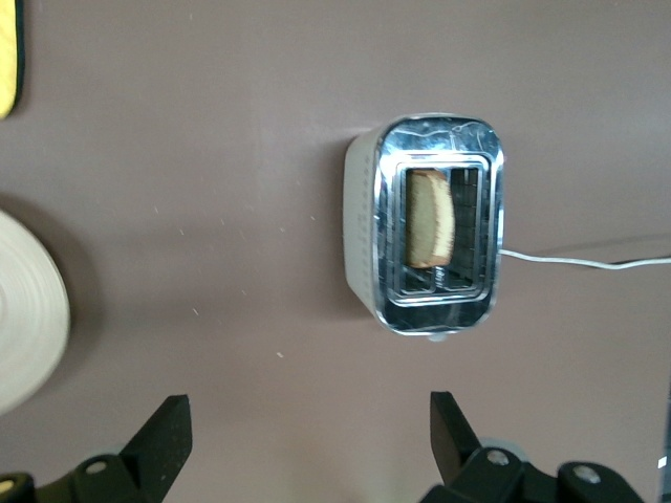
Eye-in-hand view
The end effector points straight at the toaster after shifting 4.3 centimetres right and 5.6 centimetres up.
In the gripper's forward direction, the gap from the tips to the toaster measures 32.9 centimetres.
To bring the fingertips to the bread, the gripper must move 10.9 centimetres right, 6.4 centimetres up and 26.5 centimetres forward.
